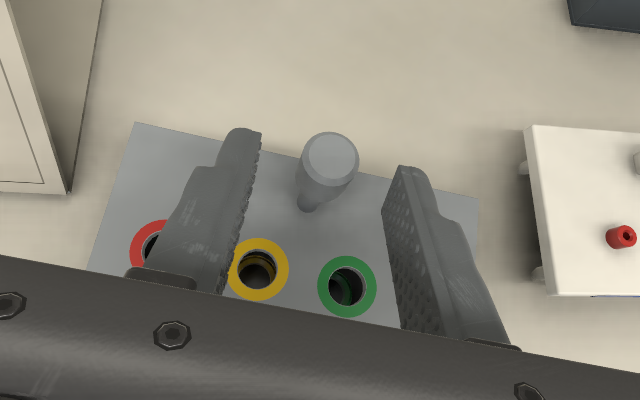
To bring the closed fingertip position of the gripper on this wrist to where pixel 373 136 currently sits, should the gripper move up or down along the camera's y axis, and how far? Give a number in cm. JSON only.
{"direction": "up", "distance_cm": 3.0}

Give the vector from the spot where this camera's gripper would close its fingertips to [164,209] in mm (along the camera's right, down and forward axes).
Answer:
(-68, 13, 40)

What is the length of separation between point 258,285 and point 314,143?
0.11 m

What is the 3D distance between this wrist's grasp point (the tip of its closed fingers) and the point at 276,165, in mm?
59

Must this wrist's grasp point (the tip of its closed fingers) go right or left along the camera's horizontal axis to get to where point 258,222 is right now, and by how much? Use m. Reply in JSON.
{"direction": "left", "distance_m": 0.029}

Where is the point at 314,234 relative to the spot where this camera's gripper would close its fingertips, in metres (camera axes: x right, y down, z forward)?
(-0.004, 0.025, 0.048)

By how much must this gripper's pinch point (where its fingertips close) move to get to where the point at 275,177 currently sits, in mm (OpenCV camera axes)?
(-22, -1, 52)

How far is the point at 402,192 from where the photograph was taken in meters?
0.14

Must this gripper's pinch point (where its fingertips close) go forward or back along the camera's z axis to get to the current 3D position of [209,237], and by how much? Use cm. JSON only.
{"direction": "back", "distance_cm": 5.8}

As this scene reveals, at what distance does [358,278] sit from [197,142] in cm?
11.2

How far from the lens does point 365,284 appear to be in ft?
0.65

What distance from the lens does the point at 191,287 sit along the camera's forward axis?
0.08 metres

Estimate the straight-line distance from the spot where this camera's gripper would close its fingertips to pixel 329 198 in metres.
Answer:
0.01

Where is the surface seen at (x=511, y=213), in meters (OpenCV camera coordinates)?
(0.120, 0.008, 0.279)

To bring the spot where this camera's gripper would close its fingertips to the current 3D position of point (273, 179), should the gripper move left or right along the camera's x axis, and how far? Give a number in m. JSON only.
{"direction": "left", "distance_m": 0.023}

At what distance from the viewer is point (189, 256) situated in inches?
3.46

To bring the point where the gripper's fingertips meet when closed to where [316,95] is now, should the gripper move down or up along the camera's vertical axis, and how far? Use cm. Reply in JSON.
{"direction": "up", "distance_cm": 5.6}

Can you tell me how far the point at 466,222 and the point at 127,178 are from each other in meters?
0.16

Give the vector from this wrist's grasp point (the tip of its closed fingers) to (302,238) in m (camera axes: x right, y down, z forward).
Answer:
(-0.009, 0.026, 0.047)

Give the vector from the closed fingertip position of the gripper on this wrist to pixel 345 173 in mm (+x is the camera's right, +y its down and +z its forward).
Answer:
(7, 0, -3)
